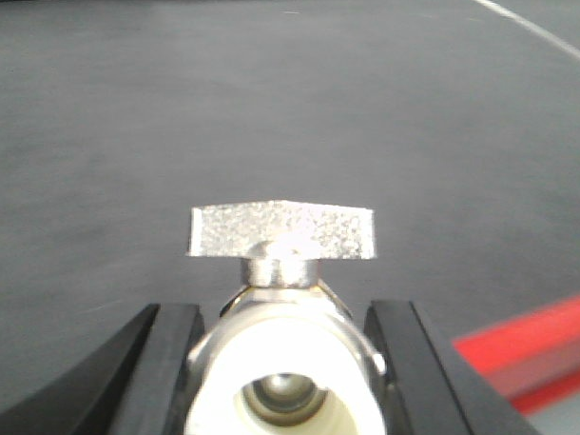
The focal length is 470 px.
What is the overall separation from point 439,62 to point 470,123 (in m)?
0.223

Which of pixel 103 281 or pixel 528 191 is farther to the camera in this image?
pixel 528 191

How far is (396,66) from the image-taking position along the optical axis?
912mm

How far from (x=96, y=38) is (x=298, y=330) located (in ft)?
2.823

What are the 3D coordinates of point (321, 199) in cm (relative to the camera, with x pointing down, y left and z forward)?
(-2.2, -3.8, 59.7)

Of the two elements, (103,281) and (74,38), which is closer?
(103,281)

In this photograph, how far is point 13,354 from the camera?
0.386m

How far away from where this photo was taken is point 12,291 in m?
0.438

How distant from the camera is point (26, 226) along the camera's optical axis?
1.641 ft

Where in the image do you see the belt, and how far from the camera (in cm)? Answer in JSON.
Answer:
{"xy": [268, 105], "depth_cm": 74.1}

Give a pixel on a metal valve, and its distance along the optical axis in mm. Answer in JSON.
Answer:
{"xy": [282, 371], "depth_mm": 97}

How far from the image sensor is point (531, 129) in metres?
0.784

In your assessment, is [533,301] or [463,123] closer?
[533,301]

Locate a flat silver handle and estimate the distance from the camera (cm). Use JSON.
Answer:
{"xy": [282, 230], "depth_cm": 12.4}

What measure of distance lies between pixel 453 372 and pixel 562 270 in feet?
1.624

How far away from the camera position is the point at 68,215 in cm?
51.9

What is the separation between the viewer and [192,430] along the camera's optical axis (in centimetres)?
9.5

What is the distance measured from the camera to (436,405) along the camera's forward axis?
87mm

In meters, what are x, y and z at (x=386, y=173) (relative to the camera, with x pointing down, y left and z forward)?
(-0.055, -0.121, 0.636)

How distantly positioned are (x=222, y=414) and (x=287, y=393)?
0.017m
